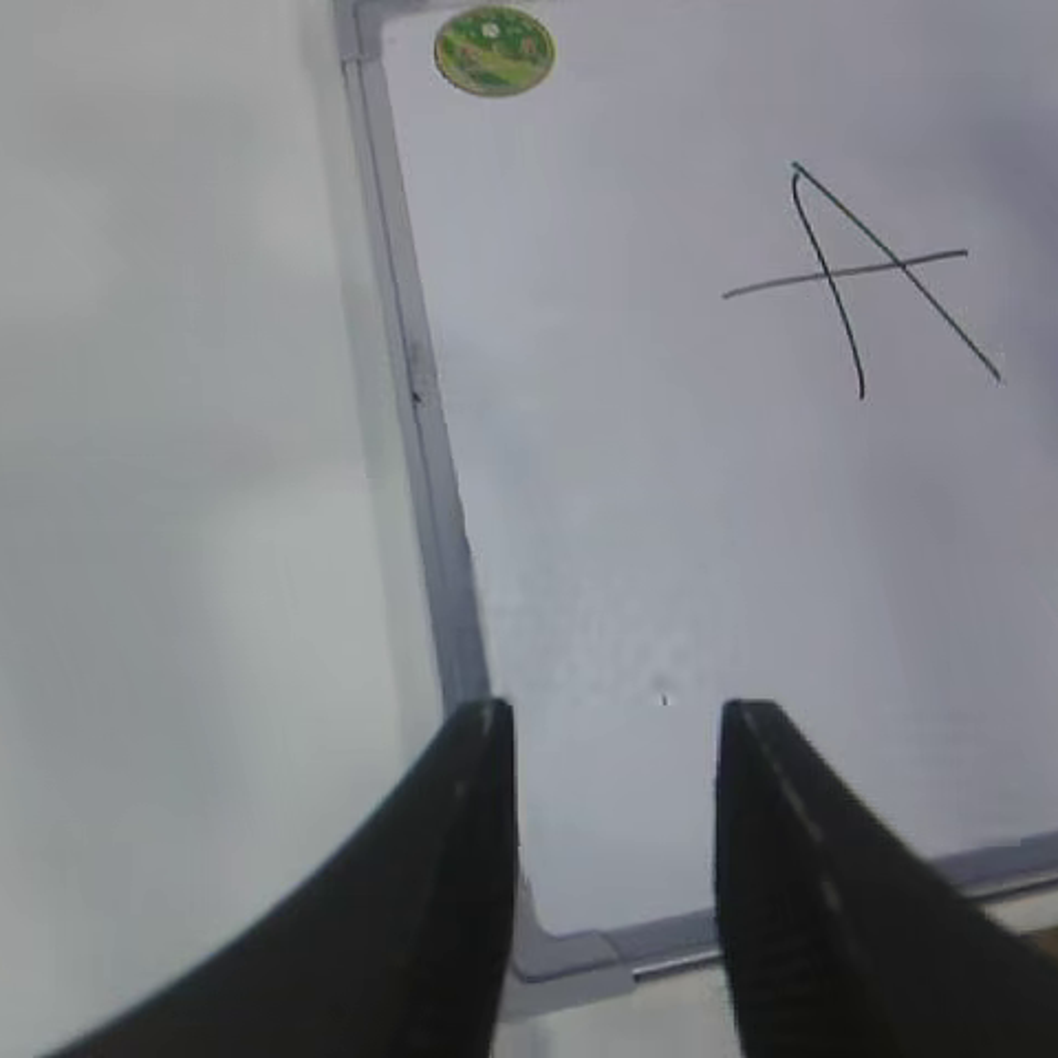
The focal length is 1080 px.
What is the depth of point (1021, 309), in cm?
49.2
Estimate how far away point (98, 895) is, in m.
0.374
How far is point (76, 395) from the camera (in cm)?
44.4
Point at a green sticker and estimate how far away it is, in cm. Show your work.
Pixel: (494, 49)
Opposite edges: (435, 51), (556, 51)
Span in the image = 556 - 435 = 121 px
Physical span: about 5.8 cm
Depth = focal length * physical span / span in the image = 1080 * 5.8 / 121 = 51.8 cm
